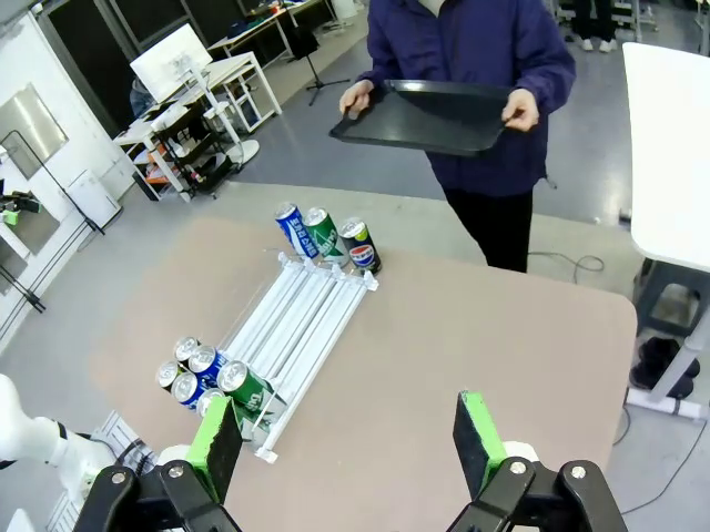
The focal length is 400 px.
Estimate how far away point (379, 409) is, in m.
0.603
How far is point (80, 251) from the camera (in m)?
3.593
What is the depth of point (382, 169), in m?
2.548
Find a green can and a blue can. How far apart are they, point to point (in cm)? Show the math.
Green can: at (318, 224), depth ≈ 74.1 cm
Blue can: at (290, 221), depth ≈ 79.4 cm
Gap across the image ≈ 6.5 cm
Depth gap = 79.4 - 74.1 = 5.3 cm
Total distance = √(gap across the image² + depth gap²) = √(6.5² + 5.3²) = 8.4 cm
